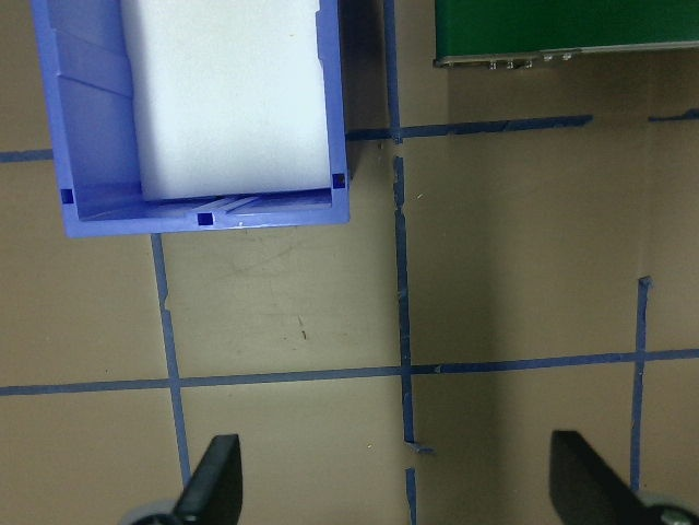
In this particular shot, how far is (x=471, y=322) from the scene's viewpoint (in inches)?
20.17

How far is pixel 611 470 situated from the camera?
11.9 centimetres

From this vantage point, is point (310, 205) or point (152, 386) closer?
point (310, 205)

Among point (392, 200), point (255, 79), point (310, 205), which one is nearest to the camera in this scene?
point (310, 205)

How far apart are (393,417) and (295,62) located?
36.2cm

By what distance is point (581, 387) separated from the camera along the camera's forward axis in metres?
0.525

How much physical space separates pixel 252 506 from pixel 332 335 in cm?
21.9

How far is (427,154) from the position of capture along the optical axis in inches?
18.88

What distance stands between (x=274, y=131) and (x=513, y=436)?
395 mm

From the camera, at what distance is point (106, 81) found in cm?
39.8

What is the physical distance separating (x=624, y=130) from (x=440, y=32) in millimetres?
207

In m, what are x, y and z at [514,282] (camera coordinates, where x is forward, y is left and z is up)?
(0.503, -0.161, -0.020)

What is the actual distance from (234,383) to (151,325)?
10.4 centimetres

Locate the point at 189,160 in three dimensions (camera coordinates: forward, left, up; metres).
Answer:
(0.452, 0.147, 0.092)

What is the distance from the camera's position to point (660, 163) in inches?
18.83

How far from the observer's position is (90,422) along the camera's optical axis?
54.2cm

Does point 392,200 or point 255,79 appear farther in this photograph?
point 392,200

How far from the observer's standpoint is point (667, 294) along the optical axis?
504 mm

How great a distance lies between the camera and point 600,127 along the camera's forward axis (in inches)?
18.60

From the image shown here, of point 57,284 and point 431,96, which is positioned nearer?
point 431,96

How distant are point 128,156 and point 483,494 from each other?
494 millimetres

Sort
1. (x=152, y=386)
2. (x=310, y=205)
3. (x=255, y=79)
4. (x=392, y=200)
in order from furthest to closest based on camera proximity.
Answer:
(x=152, y=386)
(x=392, y=200)
(x=255, y=79)
(x=310, y=205)

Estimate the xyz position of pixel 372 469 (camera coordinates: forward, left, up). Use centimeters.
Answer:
(54.8, -2.1, -22.4)
